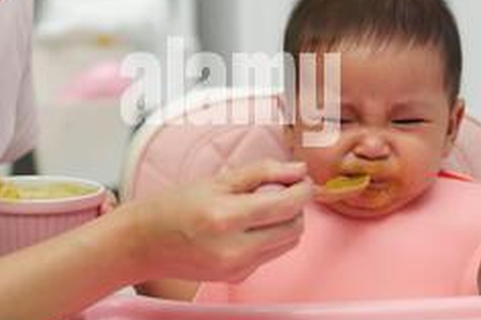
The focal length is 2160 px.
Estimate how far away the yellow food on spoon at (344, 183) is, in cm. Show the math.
Opposite edges: (324, 184), (369, 183)
Physical size parallel to the image plane ≈ 2.9 cm
Apparent size = √((369 − 324)² + (184 − 183)²) = 45 px
Depth = focal length × physical size ÷ apparent size = 2160 × 2.9 ÷ 45 = 139.2 cm
